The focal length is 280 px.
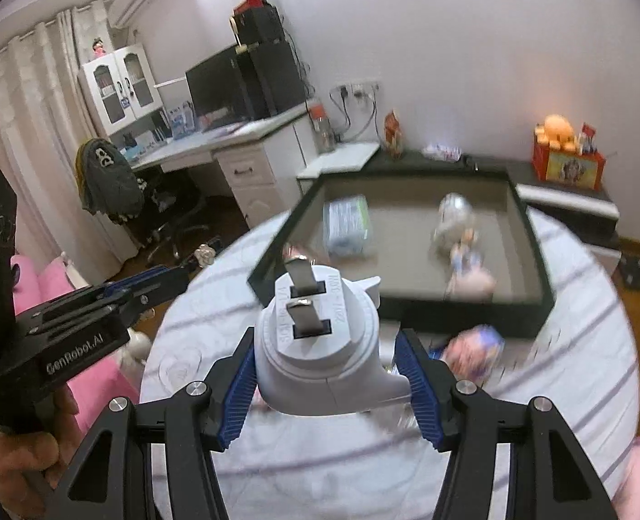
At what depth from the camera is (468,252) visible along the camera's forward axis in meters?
0.253

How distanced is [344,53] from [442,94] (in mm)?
516

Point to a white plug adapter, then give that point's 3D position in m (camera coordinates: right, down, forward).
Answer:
[320, 348], at (0.000, 0.023, 0.072)

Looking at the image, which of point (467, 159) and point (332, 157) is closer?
point (467, 159)

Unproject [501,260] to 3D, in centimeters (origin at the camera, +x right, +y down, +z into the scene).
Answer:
(20.4, -0.1, 26.9)

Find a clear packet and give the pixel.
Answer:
(348,225)

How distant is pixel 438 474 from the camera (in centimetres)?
14.0

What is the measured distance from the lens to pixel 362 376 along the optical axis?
7.8 cm

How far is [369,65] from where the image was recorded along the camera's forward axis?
1108 mm

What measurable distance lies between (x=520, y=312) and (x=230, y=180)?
1327 mm

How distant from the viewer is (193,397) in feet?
0.220

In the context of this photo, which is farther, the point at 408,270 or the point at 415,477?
the point at 408,270

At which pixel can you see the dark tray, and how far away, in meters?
(535, 248), 0.209 meters

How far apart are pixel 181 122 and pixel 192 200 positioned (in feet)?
2.205

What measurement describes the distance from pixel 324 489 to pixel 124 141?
2.559 meters

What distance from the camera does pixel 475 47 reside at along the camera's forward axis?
0.811 meters

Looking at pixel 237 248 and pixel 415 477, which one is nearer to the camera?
pixel 415 477

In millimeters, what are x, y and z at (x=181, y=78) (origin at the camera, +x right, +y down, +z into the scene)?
(-1058, -1380, 1617)

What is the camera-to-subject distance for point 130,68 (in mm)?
1497

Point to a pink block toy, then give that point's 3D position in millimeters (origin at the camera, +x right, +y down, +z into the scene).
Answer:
(473,353), at (102, 62, 161)

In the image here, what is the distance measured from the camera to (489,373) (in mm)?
177

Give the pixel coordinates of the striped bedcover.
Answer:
[562, 385]
